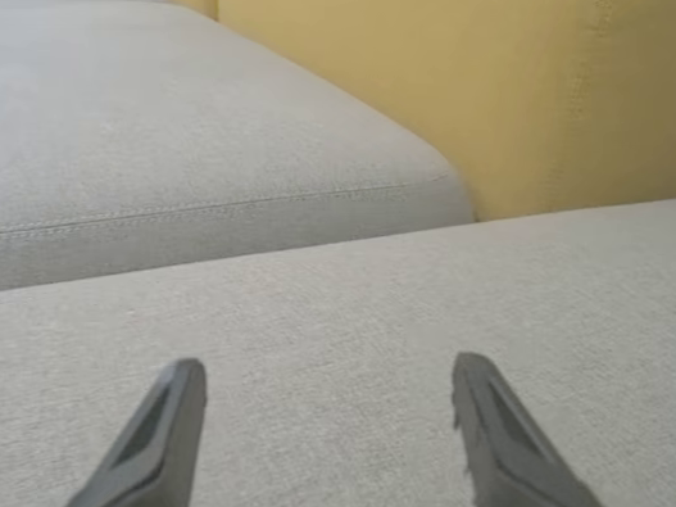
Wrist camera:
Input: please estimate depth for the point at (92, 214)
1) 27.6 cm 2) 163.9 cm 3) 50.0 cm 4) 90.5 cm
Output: 3) 50.0 cm
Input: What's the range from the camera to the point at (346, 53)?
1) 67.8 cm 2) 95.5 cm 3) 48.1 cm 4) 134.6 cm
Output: 2) 95.5 cm
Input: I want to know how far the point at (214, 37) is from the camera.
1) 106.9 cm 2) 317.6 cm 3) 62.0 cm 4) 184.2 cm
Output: 1) 106.9 cm
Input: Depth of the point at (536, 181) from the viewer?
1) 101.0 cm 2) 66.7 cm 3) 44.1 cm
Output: 2) 66.7 cm
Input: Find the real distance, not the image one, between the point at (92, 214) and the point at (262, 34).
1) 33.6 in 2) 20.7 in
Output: 1) 33.6 in
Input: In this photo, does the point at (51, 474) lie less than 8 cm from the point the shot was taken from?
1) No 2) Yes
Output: 1) No
